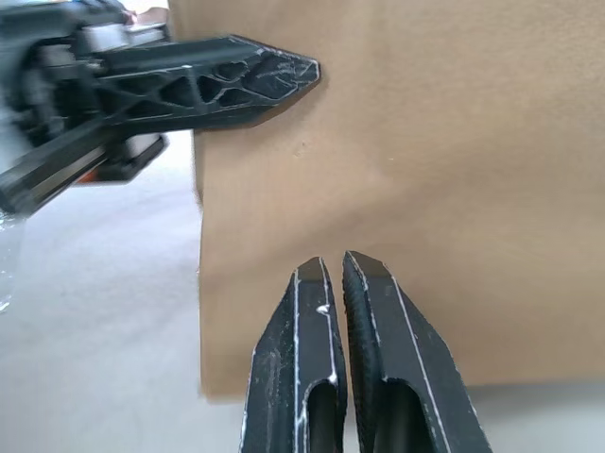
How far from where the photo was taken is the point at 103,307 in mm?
224

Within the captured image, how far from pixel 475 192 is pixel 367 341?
55 millimetres

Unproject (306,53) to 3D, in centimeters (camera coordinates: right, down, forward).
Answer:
(0.2, -5.1, 10.8)

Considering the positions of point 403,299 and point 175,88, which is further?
point 175,88

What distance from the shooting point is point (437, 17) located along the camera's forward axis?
9.4cm

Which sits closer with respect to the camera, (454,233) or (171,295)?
(454,233)

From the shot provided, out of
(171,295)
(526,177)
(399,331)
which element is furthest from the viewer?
(171,295)

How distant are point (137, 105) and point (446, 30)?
95mm

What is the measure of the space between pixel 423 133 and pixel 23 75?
0.12 m

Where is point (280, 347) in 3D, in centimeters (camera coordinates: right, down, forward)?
(-0.3, 2.1, 6.5)

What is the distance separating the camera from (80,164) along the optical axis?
118 mm

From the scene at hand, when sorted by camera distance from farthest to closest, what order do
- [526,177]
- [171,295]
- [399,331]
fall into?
[171,295] > [526,177] > [399,331]

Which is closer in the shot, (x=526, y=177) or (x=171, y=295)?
(x=526, y=177)

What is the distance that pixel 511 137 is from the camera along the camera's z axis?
0.09 metres

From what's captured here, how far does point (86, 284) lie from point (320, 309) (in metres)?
0.22

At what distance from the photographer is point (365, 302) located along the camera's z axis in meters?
0.07

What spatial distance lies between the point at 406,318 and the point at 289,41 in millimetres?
84

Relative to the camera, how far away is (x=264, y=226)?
119mm

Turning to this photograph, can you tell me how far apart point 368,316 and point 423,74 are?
64 millimetres

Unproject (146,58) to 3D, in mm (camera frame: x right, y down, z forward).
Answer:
(-46, -51, 110)

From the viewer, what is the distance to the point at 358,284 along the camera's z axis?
3.08 inches

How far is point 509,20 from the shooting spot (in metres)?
0.09

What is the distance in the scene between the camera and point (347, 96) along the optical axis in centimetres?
10.6
